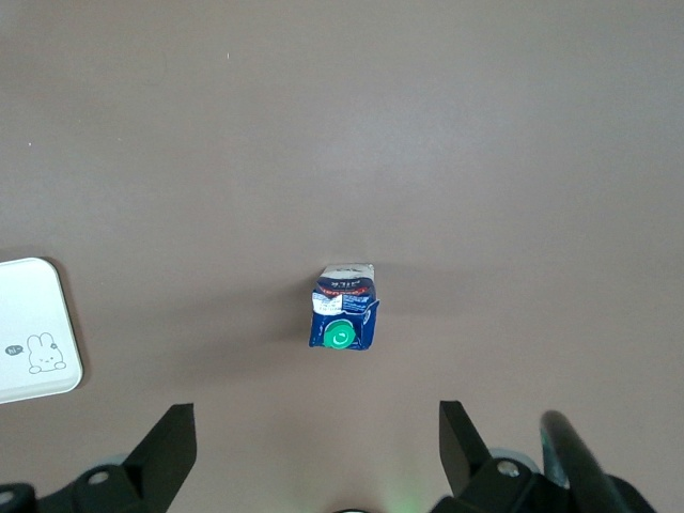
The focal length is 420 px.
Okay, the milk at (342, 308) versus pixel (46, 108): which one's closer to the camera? The milk at (342, 308).
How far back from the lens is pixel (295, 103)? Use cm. 60.5 cm.
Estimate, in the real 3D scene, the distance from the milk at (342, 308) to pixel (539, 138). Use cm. 41.0 cm.
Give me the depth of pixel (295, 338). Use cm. 65.5 cm.
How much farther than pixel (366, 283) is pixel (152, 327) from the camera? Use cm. 14.8 cm.
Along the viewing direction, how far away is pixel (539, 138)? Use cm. 61.4 cm.
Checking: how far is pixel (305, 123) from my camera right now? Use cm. 60.9 cm.
